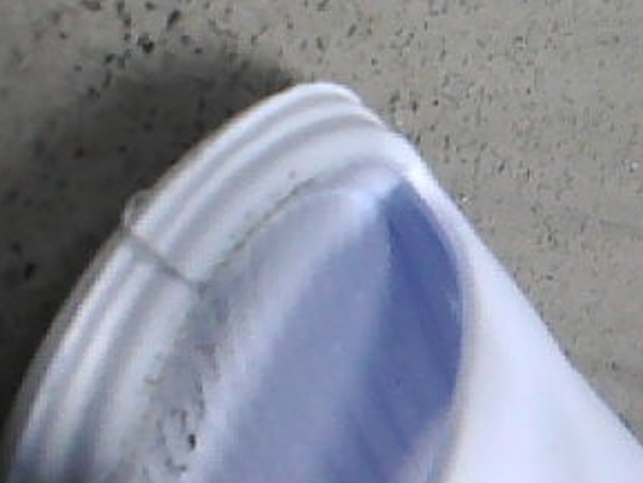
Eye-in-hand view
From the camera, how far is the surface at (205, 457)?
14.4cm.
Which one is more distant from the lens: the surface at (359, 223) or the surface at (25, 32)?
The surface at (359, 223).
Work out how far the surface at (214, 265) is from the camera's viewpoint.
11.6cm.
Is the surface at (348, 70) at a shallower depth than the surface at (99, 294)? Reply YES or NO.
NO.
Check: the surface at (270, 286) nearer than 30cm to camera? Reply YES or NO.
YES.
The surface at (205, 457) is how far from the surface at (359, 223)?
4.2cm.
